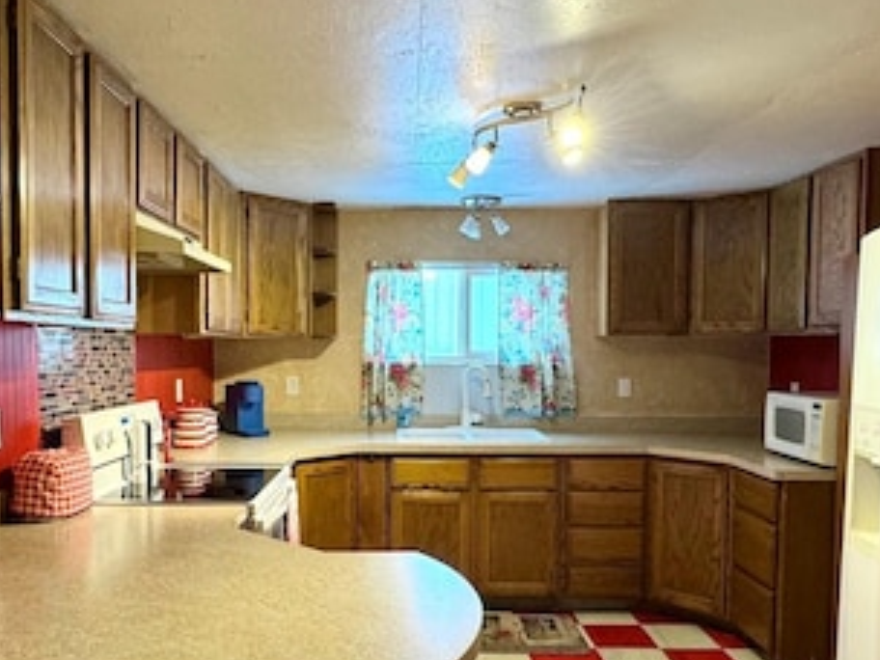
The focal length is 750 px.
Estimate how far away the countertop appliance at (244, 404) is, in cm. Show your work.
Endpoints: (244, 379), (244, 437)
Actual size: about 30.3 cm
Apparent size = 437 - 379 = 58 px
Distance from the camera = focal length * actual size / apparent size = 750 * 30.3 / 58 = 391.8 cm
